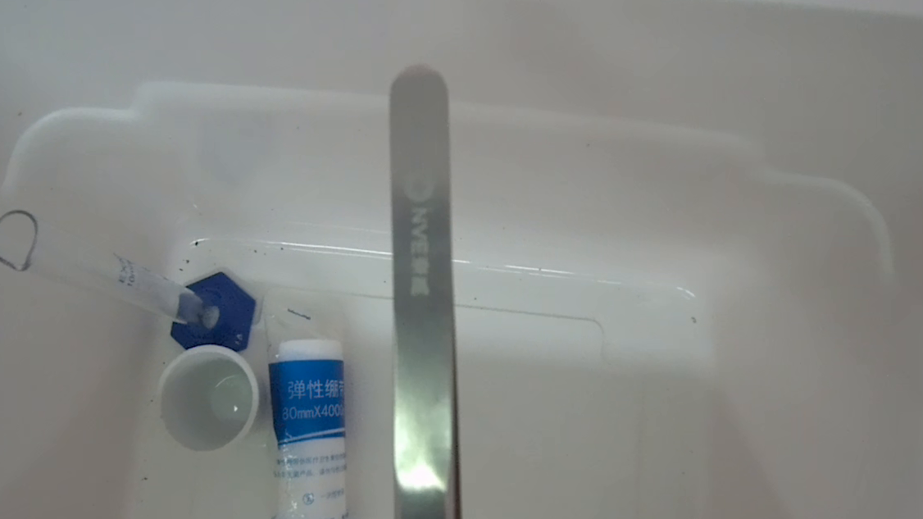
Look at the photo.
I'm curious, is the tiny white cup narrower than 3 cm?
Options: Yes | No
No
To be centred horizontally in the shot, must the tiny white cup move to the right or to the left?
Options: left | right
right
